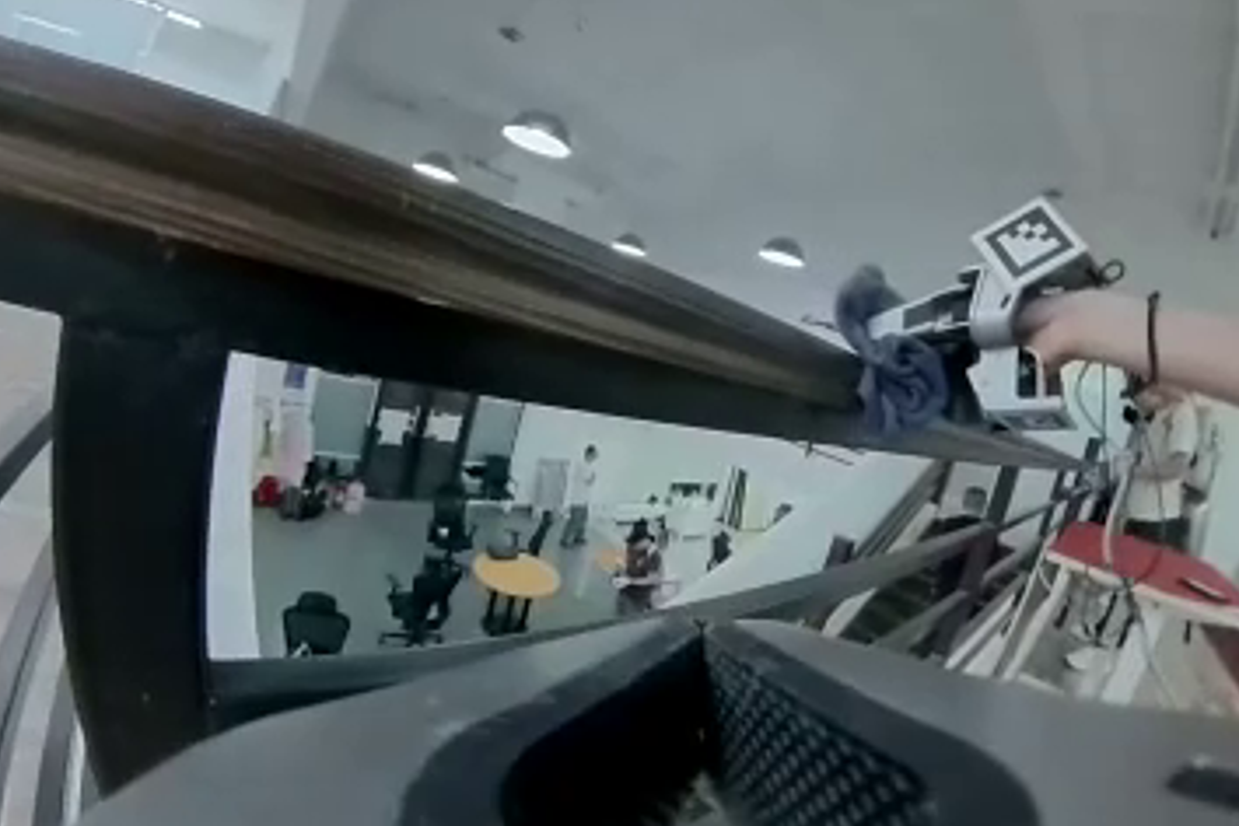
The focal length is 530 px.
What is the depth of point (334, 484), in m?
7.061
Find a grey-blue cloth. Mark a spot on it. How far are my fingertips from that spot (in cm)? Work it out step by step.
Where the fingertips would meet: pixel (733, 598), depth: about 11.0 cm
Grey-blue cloth: pixel (901, 386), depth: about 44.2 cm
Ahead = object depth - fingertip depth = 44.2 - 11.0 = 33.2 cm
Right of the fingertips: about 17.0 cm
Down from the fingertips: about -2.7 cm
Total distance = sqrt(ahead^2 + right^2 + down^2) = sqrt(33.2^2 + 17.0^2 + (-2.7)^2) = 37.4 cm
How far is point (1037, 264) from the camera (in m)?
0.361
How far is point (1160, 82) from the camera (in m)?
2.733
